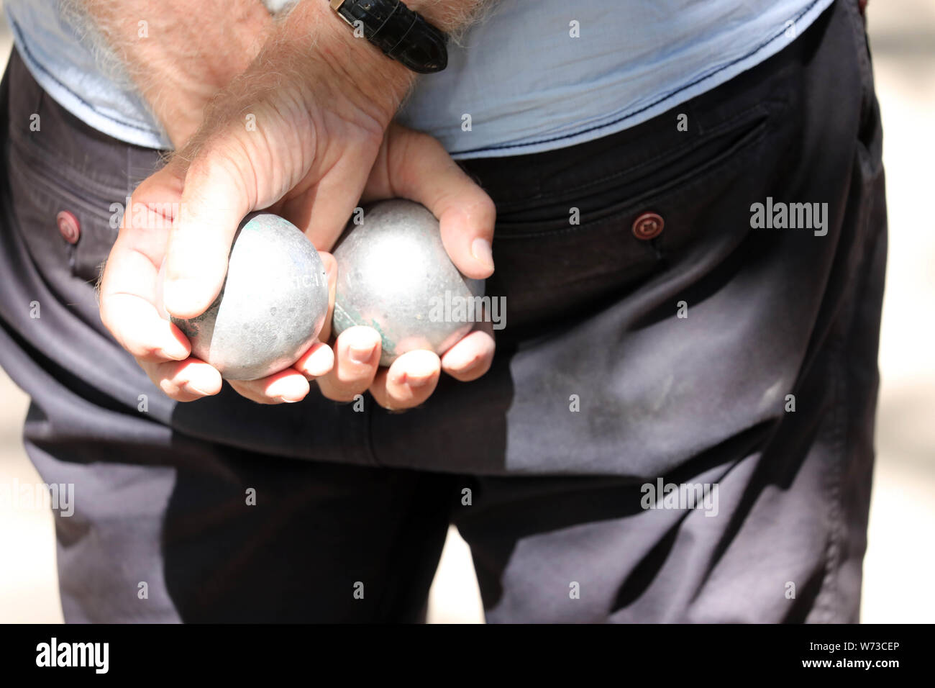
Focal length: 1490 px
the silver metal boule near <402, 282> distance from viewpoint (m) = 0.680
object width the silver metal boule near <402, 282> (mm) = 74
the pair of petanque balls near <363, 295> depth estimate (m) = 0.683
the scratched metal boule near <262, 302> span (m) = 0.072
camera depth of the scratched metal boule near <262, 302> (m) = 0.637
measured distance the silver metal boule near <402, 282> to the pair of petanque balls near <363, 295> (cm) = 1.9
